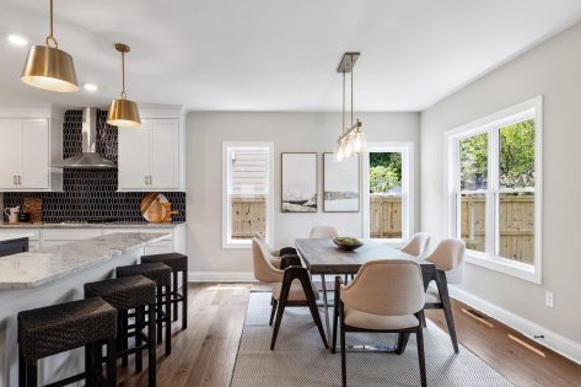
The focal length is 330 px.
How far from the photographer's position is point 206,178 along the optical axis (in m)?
5.04

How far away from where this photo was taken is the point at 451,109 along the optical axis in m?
4.52

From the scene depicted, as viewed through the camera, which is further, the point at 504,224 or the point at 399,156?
the point at 399,156

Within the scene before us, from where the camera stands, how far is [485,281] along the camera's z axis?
3744 millimetres

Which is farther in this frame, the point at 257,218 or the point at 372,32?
the point at 257,218

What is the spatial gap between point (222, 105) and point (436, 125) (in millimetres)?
3033

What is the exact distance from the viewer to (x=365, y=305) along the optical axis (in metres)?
2.09

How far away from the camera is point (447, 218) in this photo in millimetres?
4512

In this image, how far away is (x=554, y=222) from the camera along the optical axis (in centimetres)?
292

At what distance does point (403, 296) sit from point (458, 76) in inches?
114

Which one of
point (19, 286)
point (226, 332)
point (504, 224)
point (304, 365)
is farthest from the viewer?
point (504, 224)

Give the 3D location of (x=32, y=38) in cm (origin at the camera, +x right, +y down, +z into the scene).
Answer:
(-218, -130, 278)

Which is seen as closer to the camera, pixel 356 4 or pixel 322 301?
pixel 356 4

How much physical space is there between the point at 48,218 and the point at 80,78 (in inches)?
96.2

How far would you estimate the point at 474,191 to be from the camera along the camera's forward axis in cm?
413

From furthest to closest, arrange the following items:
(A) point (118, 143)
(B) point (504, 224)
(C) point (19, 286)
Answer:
(A) point (118, 143) → (B) point (504, 224) → (C) point (19, 286)

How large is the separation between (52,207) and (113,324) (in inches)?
169

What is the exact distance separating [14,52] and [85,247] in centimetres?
211

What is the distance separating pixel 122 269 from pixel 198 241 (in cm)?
242

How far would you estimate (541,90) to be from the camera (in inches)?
122

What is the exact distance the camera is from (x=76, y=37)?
277 cm

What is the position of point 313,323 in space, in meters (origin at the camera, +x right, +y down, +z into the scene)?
(0.23, 1.32, 3.31)

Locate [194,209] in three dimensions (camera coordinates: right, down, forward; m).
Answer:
(-1.47, 0.25, 5.01)
